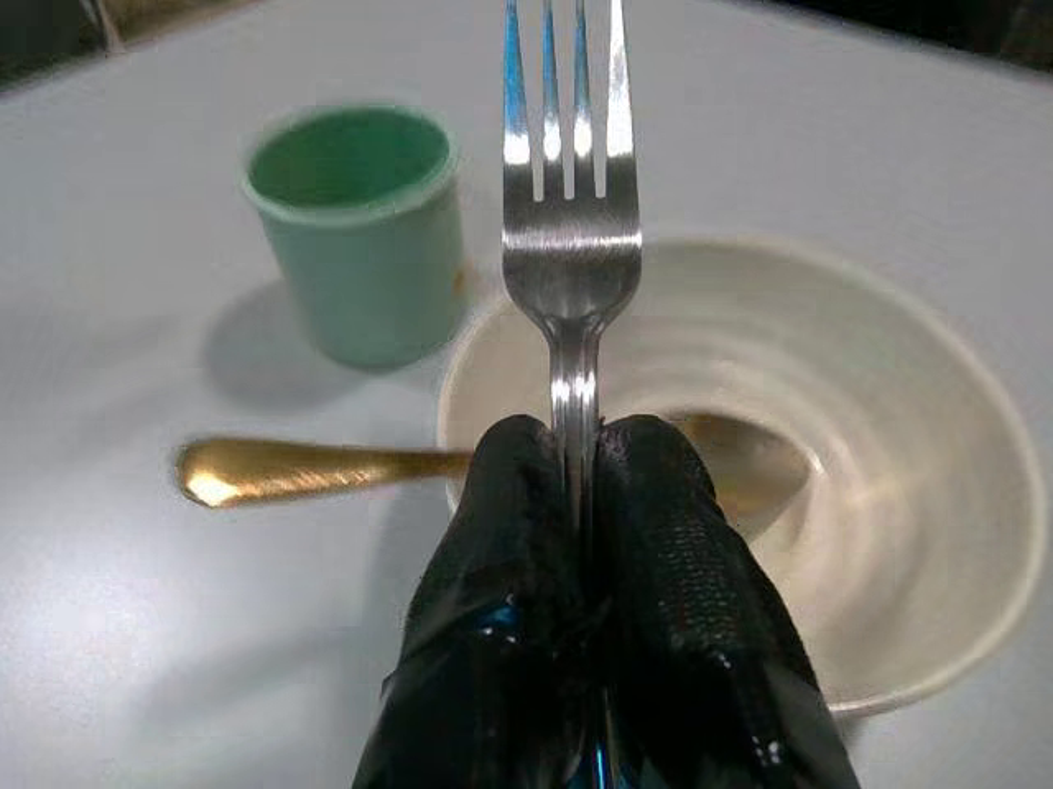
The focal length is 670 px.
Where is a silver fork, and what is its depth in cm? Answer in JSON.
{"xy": [568, 247], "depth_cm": 11.6}
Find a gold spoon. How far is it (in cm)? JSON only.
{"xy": [759, 469], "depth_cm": 22.6}
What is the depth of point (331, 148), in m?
0.278
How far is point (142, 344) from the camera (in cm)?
30.5
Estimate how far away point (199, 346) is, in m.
0.303
